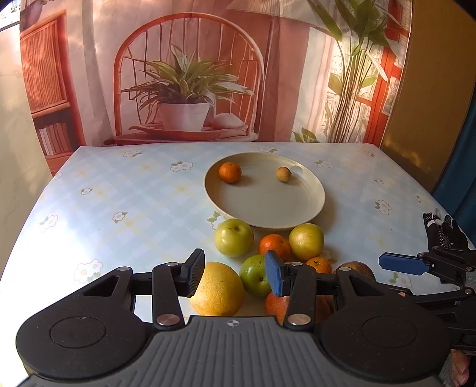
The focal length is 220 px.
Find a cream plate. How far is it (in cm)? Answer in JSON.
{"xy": [267, 208], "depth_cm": 34.1}
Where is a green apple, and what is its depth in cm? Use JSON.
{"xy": [254, 279], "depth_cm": 21.2}
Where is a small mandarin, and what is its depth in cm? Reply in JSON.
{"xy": [229, 172], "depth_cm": 36.3}
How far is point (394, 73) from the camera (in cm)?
51.3
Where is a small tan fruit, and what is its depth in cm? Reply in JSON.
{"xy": [282, 174], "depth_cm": 38.1}
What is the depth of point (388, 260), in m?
0.188
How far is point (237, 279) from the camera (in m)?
0.200
